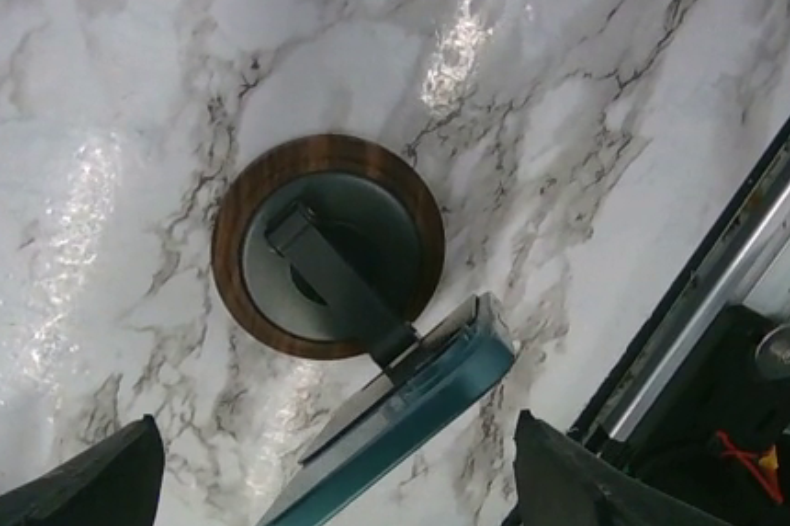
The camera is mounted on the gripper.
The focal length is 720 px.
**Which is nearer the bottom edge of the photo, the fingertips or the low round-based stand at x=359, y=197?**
the fingertips

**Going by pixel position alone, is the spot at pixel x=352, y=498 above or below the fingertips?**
below

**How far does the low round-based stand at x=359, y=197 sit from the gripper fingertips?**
about 14.8cm

